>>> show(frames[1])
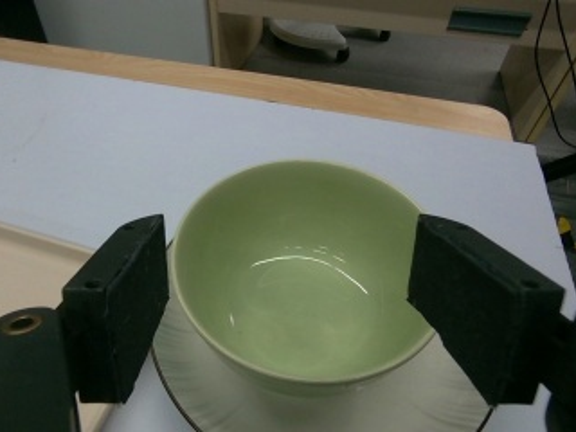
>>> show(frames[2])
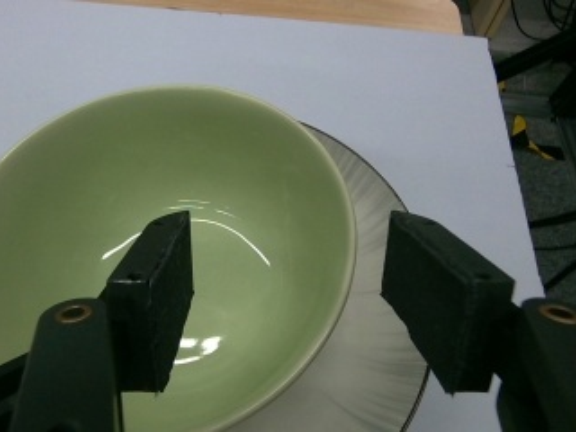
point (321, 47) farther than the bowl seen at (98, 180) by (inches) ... 5.2
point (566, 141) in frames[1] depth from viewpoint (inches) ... 54.2
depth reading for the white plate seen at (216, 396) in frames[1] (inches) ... 7.2
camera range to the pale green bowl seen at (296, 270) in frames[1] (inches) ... 9.0
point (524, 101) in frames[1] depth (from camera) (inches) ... 54.6
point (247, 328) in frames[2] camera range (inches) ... 6.1
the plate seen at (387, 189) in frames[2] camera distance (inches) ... 7.1
